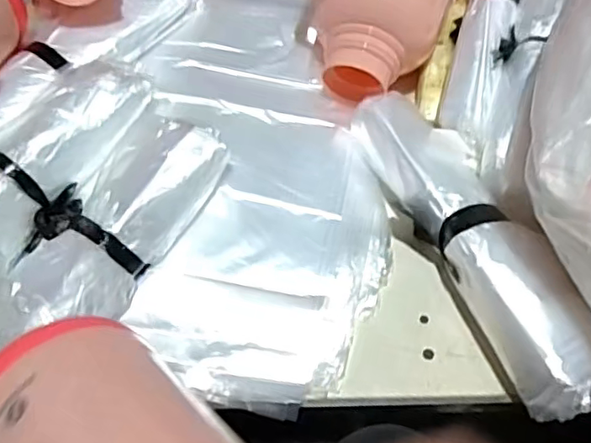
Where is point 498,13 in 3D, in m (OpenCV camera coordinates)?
(0.202, -0.208, 0.621)

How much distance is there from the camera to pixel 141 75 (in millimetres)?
603

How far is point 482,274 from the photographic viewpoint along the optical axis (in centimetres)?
48.1

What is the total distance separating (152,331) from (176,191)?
0.406ft

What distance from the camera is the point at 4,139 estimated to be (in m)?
0.545

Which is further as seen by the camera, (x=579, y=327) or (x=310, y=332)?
(x=310, y=332)

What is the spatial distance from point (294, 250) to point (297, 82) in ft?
0.644

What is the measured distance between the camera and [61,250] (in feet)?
1.623

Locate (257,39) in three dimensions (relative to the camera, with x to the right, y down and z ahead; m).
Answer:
(-0.042, -0.195, 0.657)

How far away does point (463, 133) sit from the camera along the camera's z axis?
0.562m

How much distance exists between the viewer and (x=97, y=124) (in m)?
0.565

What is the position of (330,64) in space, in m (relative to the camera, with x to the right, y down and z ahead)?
(0.033, -0.152, 0.592)

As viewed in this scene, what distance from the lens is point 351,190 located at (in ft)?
1.855

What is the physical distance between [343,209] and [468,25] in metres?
0.237

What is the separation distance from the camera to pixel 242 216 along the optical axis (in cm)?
55.2

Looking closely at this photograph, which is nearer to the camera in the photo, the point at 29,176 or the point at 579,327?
the point at 579,327

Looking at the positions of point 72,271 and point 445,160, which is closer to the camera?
point 72,271

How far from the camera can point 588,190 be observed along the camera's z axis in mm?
442

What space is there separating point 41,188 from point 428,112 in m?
0.376

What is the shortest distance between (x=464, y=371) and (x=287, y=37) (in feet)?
1.267

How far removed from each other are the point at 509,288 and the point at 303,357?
0.174 meters
